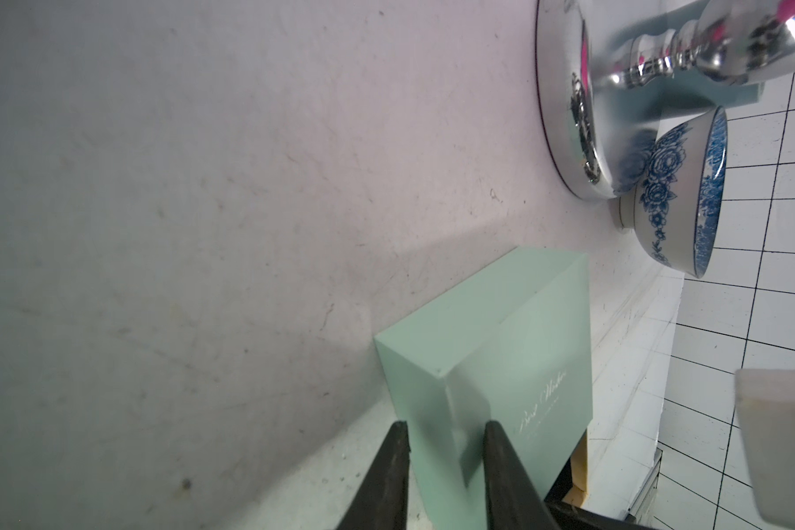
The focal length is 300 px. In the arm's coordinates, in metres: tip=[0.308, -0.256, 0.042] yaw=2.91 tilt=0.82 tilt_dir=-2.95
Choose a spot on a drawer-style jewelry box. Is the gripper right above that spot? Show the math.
Drawer-style jewelry box: at (504, 348)
Spot straight below the gripper: (429, 431)
Gap right in the image ≈ 0.020 m
Gap up in the image ≈ 0.025 m
Image right, in the arm's axes = (cos(yaw), sin(yaw)) = (cos(2.91), sin(2.91)) = (-0.973, 0.230)
Image up, in the arm's axes = (-sin(yaw), cos(yaw)) = (-0.230, -0.973)
Move = gap right × image right + gap up × image up = 0.020 × (-0.973, 0.230) + 0.025 × (-0.230, -0.973) = (-0.025, -0.020) m
New position = tip + move = (0.308, -0.256) + (-0.025, -0.020) = (0.283, -0.276) m
Distance to move = √((-0.025)² + (-0.020)²) = 0.032 m
Lined up (within 0.02 m)? 0.032 ≥ 0.02, so no
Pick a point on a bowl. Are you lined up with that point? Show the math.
Bowl: at (675, 197)
Spot straight below the gripper: (429, 431)
Gap right in the image ≈ 0.202 m
Gap up in the image ≈ 0.074 m
Image right, in the arm's axes = (cos(yaw), sin(yaw)) = (cos(2.91), sin(2.91)) = (-0.973, 0.230)
Image up, in the arm's axes = (-sin(yaw), cos(yaw)) = (-0.230, -0.973)
Move = gap right × image right + gap up × image up = 0.202 × (-0.973, 0.230) + 0.074 × (-0.230, -0.973) = (-0.214, -0.026) m
New position = tip + move = (0.308, -0.256) + (-0.214, -0.026) = (0.094, -0.282) m
Distance to move = √((-0.214)² + (-0.026)²) = 0.216 m
Lined up (within 0.02 m)? 0.216 ≥ 0.02, so no
